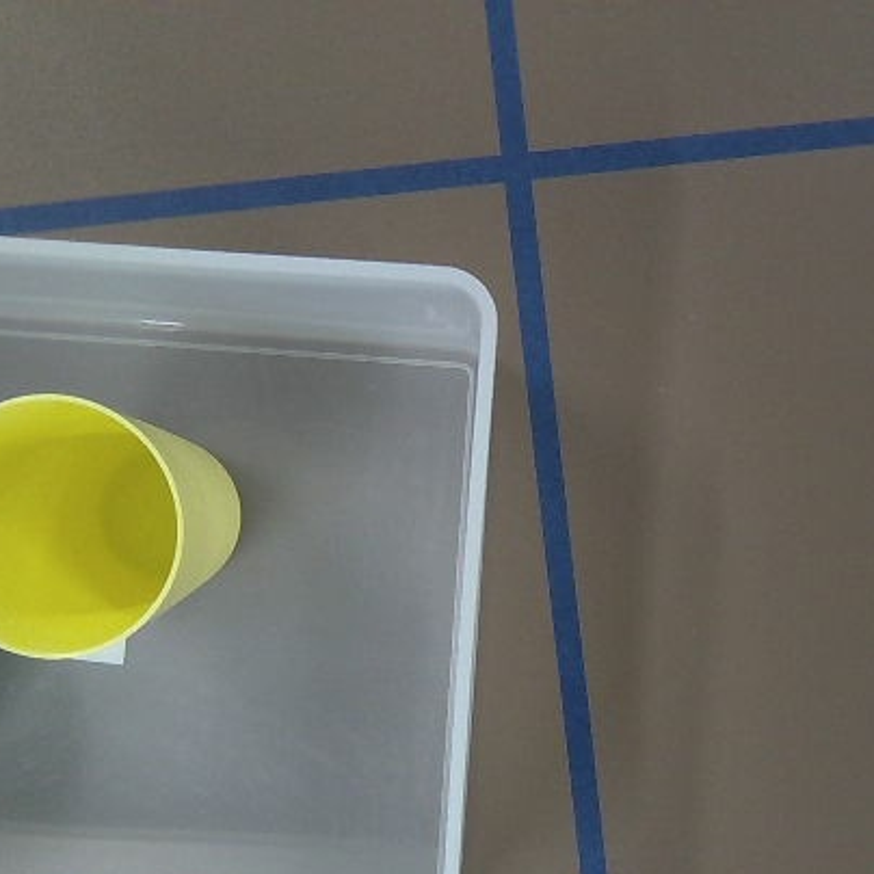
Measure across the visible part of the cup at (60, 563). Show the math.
Real size ≈ 8.4 cm
Edges: (23, 656), (120, 413)
Size in pixels = sqrt((120 - 23)^2 + (656 - 413)^2) = 262 px
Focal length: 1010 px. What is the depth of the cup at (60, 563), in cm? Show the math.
Distance = focal length * real size / size in pixels = 1010 * 8.4 / 262 = 32.4 cm
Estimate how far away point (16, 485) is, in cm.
32.0
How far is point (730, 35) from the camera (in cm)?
36.5
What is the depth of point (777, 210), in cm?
36.9
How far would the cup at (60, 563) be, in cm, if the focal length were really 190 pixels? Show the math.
Distance = focal length * real size / size in pixels = 190 * 8.4 / 262 = 6.1 cm
